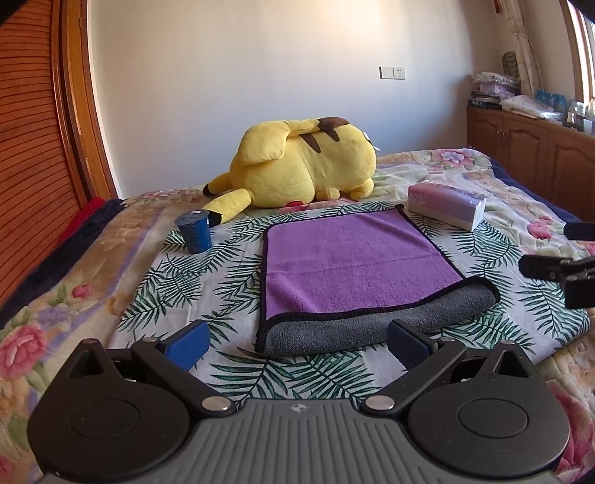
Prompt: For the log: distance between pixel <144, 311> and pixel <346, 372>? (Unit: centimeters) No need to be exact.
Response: ~28cm

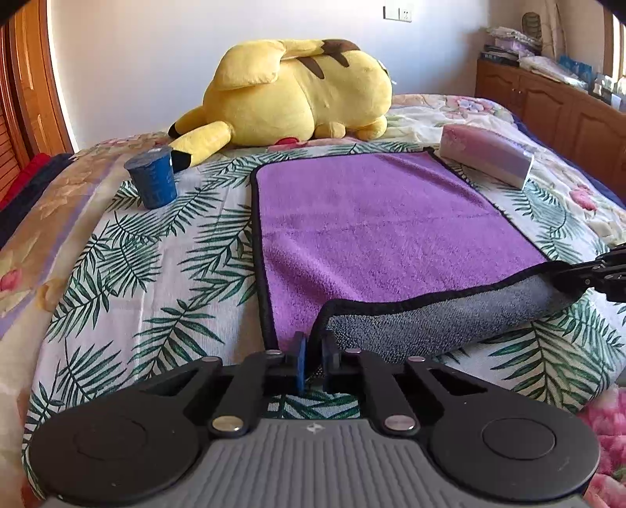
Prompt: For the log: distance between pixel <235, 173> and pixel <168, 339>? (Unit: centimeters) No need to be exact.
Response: ~26cm

